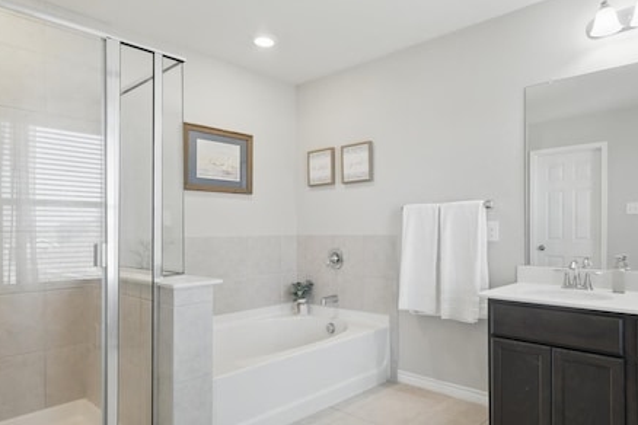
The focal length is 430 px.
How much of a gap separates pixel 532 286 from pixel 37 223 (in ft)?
9.01

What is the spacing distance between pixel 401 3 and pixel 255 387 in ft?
7.76

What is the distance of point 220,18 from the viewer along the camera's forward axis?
9.15ft

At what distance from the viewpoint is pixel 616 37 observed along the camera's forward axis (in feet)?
7.07

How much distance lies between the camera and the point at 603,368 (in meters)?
1.71

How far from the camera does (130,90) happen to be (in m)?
2.09

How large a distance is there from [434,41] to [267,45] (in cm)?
119

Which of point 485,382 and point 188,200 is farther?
point 188,200

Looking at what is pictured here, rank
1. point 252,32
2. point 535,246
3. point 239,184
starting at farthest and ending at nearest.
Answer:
1. point 239,184
2. point 252,32
3. point 535,246

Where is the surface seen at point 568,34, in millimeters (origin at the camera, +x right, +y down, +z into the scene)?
(1435, -1022, 2330)

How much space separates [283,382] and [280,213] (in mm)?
1614

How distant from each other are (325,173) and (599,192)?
2.08 meters

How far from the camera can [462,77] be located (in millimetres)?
2809

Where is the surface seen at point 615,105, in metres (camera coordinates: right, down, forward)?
(1.60, -0.58, 2.15)

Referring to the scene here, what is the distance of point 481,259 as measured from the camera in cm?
259

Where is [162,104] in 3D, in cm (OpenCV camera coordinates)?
(-76, -54, 222)

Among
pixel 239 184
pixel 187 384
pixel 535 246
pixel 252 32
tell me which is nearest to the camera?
pixel 187 384

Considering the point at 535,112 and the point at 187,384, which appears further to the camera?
the point at 535,112

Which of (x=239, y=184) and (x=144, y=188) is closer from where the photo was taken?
(x=144, y=188)

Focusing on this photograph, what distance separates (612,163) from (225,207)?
8.63 feet

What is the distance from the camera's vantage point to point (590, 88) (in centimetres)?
224

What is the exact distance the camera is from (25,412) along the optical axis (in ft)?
8.08

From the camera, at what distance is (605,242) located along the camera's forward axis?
7.08 ft
